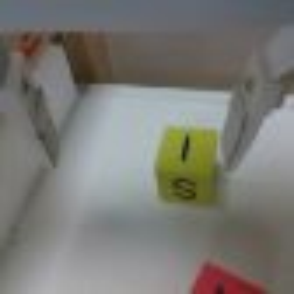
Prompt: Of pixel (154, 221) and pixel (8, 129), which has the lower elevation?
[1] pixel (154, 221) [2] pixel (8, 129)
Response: [1] pixel (154, 221)

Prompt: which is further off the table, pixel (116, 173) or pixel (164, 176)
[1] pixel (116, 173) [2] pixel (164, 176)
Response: [2] pixel (164, 176)

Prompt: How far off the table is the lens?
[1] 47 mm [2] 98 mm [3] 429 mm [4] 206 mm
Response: [4] 206 mm

